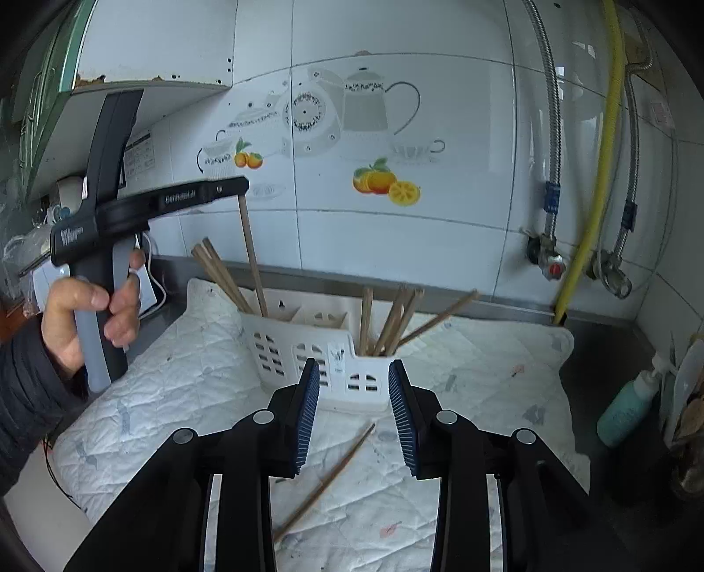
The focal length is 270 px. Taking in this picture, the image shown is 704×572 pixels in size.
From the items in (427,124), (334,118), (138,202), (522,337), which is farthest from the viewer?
(522,337)

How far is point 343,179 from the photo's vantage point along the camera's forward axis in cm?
38.0

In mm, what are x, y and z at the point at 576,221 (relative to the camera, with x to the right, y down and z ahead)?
(330, -114, 282)

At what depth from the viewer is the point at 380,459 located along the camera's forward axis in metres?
0.28

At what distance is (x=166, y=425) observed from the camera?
0.30 meters

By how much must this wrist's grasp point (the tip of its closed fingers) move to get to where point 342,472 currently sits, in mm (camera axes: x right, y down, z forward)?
(-11, 164, 139)

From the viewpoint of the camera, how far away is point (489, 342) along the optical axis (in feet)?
1.27

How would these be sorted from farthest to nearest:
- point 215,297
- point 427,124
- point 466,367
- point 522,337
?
point 215,297 → point 466,367 → point 522,337 → point 427,124

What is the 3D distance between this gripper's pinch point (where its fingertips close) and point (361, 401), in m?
0.23

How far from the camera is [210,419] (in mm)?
321

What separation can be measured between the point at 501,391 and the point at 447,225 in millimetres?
266

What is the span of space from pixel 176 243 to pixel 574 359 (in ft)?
2.95

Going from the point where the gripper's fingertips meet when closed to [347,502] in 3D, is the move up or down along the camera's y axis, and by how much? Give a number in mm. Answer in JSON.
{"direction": "down", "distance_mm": 184}

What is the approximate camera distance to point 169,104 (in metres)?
0.32

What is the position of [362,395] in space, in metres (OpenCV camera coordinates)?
(0.014, 0.122, 0.328)

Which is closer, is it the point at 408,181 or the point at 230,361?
the point at 408,181

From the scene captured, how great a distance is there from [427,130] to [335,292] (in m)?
0.29

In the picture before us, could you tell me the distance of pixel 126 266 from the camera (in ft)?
0.48

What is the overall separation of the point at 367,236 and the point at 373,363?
20.7cm

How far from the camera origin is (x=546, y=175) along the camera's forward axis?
274 mm

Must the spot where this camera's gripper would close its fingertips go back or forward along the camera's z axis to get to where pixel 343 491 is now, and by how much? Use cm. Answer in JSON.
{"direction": "forward", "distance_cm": 11.7}

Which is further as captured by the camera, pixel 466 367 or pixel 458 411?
pixel 466 367

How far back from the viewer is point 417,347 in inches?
17.19

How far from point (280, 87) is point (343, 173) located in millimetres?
188

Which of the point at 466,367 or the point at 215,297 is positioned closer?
the point at 466,367

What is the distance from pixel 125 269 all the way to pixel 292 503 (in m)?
0.28

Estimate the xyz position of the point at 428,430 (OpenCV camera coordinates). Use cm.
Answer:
(2.4, 4.1, 7.6)
